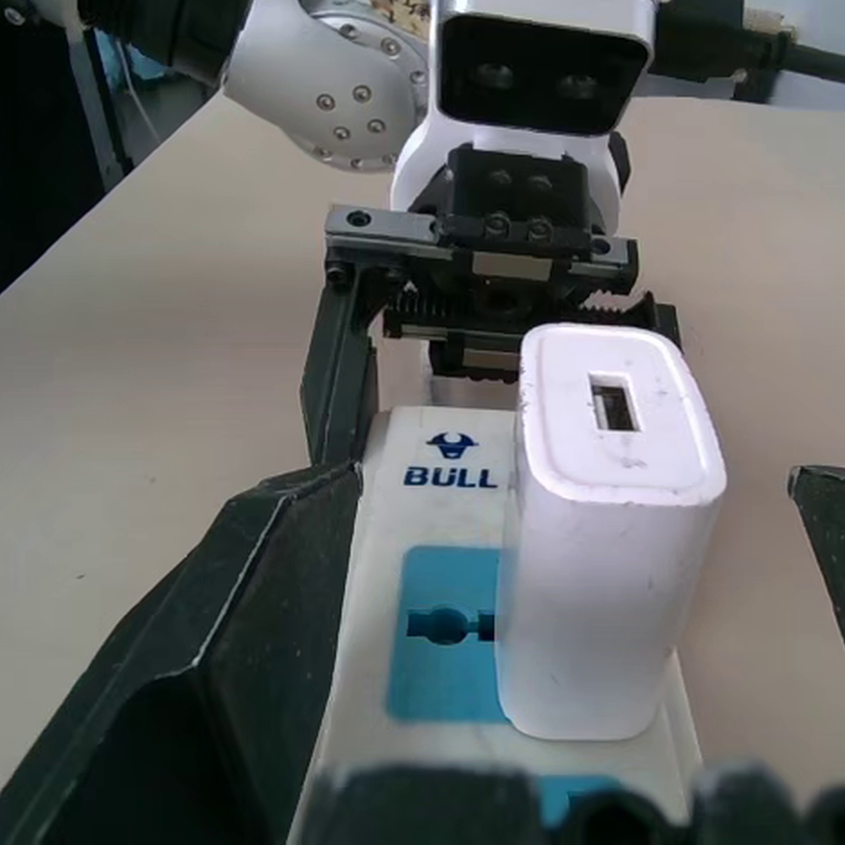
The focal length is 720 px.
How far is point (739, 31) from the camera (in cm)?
15.9
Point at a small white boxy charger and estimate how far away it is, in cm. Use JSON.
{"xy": [617, 486], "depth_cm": 9.3}
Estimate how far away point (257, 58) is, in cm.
22.0
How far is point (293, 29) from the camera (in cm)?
21.6
